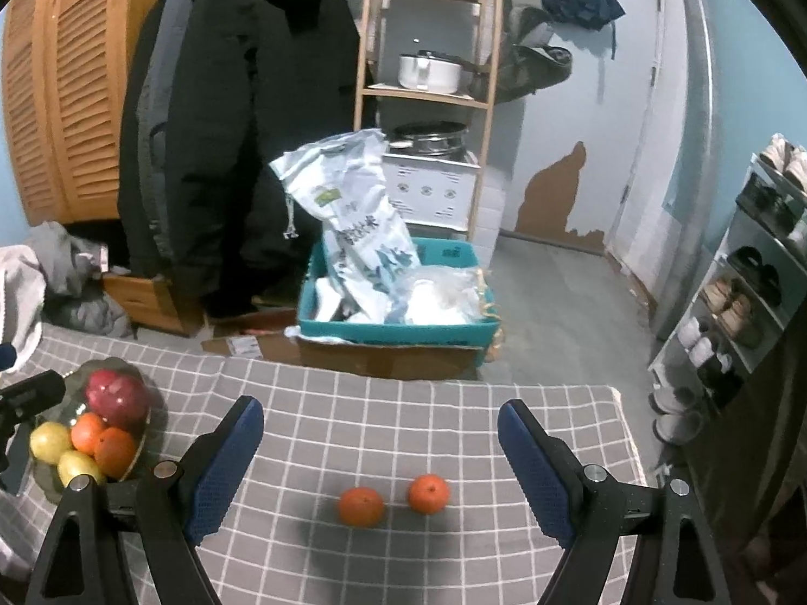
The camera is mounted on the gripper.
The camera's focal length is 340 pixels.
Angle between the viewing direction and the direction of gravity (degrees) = 49
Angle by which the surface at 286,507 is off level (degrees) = 0
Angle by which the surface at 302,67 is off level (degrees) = 62
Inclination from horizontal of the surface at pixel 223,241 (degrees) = 84
